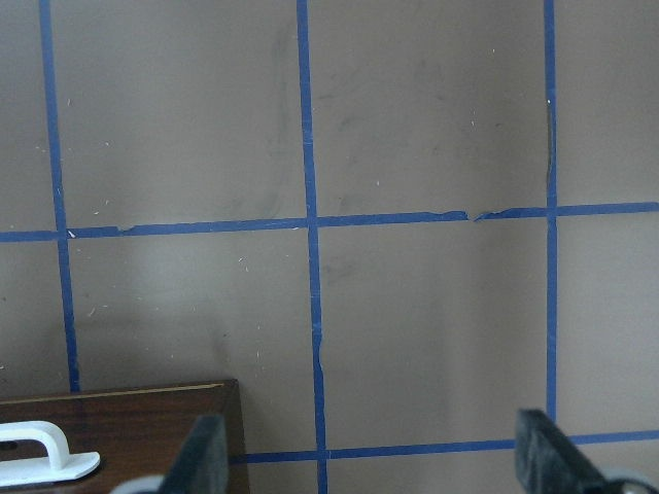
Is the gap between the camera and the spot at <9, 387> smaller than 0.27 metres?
no
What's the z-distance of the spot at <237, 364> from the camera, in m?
0.479 metres
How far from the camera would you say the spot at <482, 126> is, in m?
0.464 metres
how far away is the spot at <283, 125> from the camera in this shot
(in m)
0.460 metres
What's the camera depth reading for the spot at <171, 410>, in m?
0.430 metres
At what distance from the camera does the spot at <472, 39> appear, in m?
0.456 metres
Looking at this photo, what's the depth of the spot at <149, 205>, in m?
0.464 metres
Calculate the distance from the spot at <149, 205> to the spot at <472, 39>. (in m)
0.349 metres
